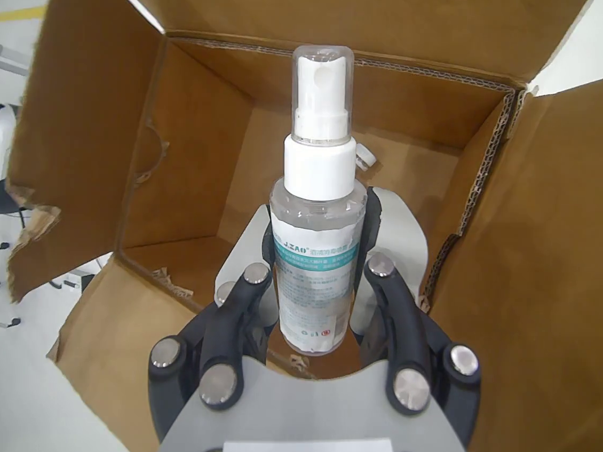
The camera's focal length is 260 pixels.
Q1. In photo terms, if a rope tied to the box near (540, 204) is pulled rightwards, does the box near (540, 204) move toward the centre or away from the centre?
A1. away from the centre

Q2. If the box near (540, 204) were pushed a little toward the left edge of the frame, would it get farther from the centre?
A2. no

